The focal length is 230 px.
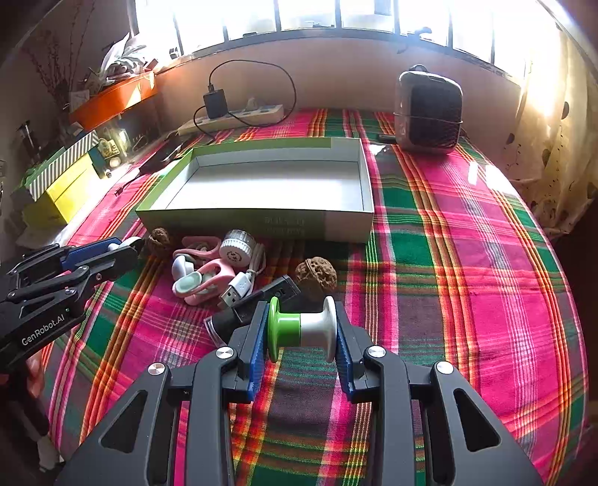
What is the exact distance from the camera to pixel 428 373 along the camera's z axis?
6.7 cm

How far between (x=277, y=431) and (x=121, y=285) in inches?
7.95

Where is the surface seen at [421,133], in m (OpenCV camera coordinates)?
(0.184, -0.173, 0.273)

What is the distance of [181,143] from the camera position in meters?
0.395

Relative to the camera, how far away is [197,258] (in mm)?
185

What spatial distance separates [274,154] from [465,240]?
253 millimetres

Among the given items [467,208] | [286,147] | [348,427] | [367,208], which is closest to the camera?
[348,427]

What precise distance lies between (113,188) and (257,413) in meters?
0.476

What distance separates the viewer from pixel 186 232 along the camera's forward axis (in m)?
0.217

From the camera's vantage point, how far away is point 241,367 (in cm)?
7.3

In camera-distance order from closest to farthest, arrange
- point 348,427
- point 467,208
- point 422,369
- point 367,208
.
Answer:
1. point 422,369
2. point 348,427
3. point 367,208
4. point 467,208

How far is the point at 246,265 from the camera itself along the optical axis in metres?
0.180

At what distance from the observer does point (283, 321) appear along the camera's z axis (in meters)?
0.100

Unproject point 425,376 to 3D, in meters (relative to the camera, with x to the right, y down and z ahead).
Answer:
(0.047, 0.046, 0.066)

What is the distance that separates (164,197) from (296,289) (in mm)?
215

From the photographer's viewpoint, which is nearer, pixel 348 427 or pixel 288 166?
pixel 348 427

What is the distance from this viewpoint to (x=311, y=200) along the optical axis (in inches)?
9.29

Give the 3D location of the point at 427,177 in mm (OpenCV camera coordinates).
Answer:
(173, -98, 259)

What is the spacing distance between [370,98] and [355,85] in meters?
0.049

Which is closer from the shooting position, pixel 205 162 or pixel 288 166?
pixel 288 166

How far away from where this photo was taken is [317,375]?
0.419 ft

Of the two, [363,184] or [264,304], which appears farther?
[363,184]

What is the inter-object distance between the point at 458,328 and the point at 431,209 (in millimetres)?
136
